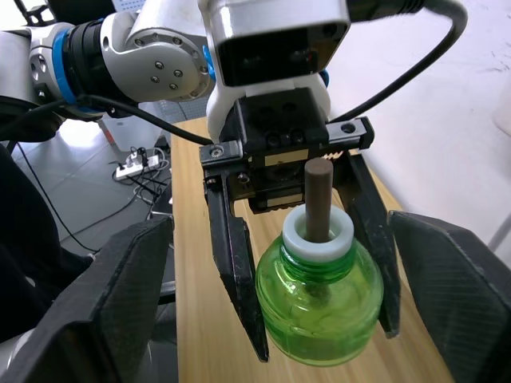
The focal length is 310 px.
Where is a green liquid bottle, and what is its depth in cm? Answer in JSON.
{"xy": [320, 290], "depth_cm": 9.7}
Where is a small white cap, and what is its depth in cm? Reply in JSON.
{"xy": [327, 251], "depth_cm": 8.6}
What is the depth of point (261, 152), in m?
0.130
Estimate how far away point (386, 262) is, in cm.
11.6
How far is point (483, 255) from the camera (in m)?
0.068
